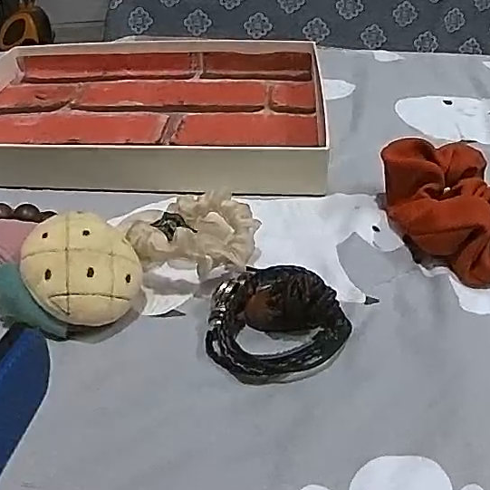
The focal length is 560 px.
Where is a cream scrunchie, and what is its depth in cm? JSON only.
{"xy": [216, 237], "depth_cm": 29.8}
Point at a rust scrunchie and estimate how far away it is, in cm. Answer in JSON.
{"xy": [463, 221], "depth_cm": 28.3}
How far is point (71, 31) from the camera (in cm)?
338.0
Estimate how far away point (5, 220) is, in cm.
29.3
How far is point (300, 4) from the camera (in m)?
1.620
